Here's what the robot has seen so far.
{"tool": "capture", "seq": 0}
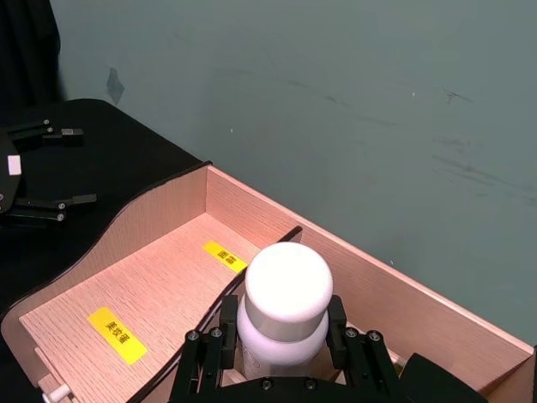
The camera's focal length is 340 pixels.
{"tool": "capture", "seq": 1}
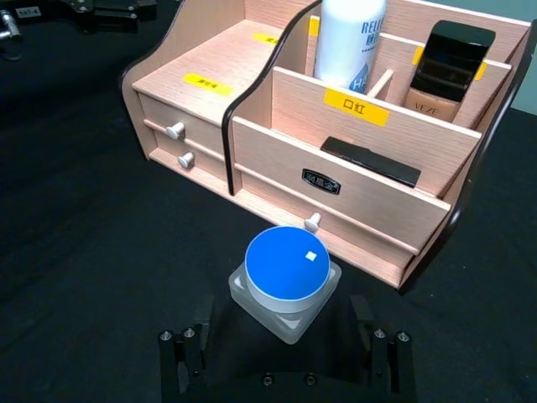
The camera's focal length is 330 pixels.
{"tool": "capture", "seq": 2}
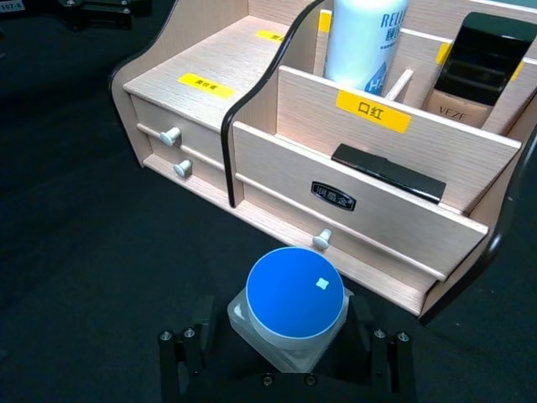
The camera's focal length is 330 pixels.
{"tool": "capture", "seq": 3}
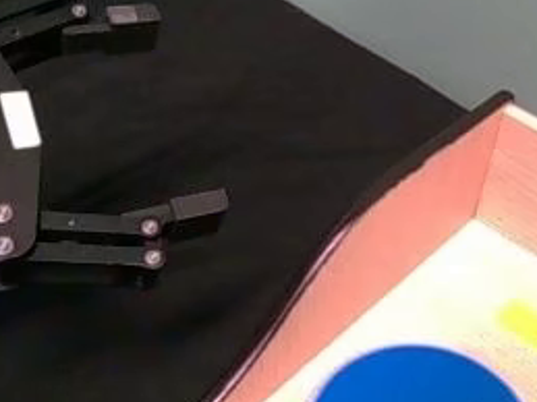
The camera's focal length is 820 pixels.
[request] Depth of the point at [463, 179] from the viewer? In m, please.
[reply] Approx. 0.278 m.
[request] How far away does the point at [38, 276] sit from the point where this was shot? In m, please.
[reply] Approx. 0.252 m.
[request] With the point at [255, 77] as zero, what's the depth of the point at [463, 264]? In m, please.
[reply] Approx. -0.225 m.
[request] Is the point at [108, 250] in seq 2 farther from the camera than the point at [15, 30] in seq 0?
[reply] No.
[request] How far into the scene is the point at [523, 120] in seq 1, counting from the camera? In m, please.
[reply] Approx. 0.392 m.
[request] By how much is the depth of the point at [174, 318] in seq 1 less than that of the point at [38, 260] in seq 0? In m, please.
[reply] 0.125 m.
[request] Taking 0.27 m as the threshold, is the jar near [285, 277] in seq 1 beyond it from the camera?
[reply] No.
